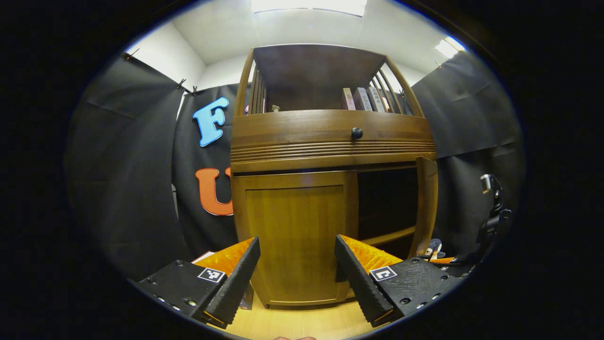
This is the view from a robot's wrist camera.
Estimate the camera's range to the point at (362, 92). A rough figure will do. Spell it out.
Fifty-five centimetres
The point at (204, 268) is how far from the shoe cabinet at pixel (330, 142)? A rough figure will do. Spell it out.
Twenty-nine centimetres
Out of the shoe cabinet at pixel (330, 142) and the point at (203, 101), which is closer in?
The shoe cabinet at pixel (330, 142)
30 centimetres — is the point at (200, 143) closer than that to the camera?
No
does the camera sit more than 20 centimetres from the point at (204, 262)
No
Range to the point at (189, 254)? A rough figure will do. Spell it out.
Fifty-six centimetres
